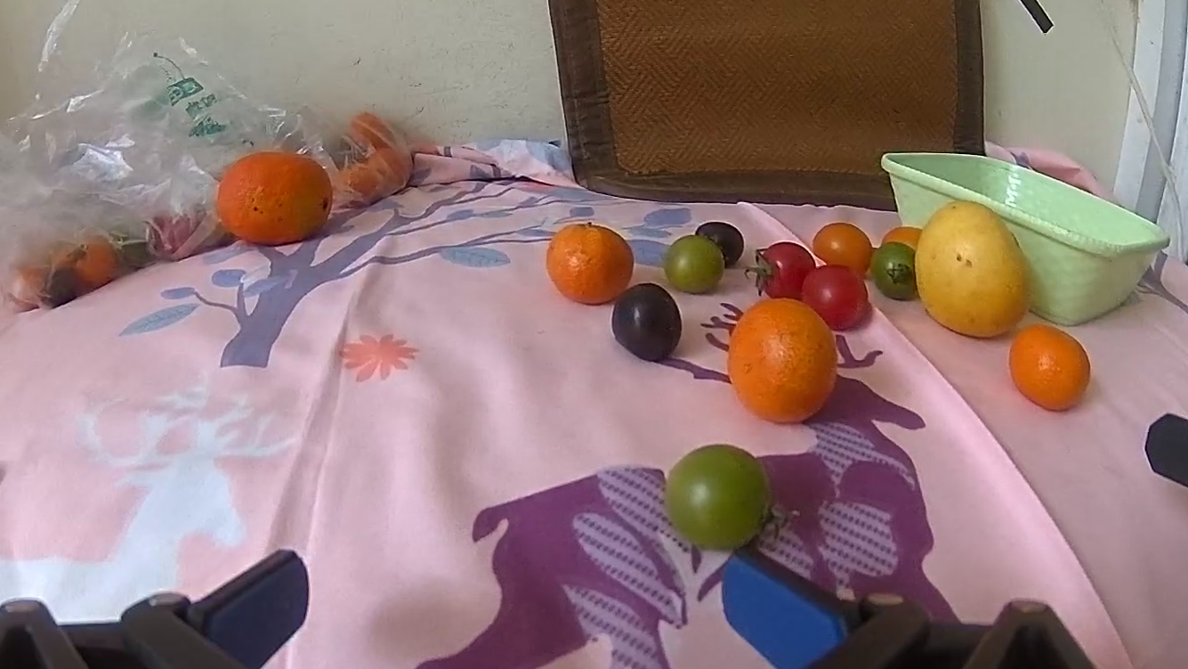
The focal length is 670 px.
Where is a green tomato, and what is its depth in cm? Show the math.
Location: (717, 487)
Edges: (718, 444), (718, 550)
Apparent size = 550 - 444 = 106 px
Actual size ≈ 2.8 cm
Depth = focal length * actual size / apparent size = 670 * 2.8 / 106 = 17.7 cm
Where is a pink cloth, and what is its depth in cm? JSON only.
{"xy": [445, 430], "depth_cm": 22.3}
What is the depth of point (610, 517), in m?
0.186
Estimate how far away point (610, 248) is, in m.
0.284
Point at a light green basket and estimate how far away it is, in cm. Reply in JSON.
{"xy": [1087, 270], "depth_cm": 23.8}
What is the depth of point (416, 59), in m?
0.491
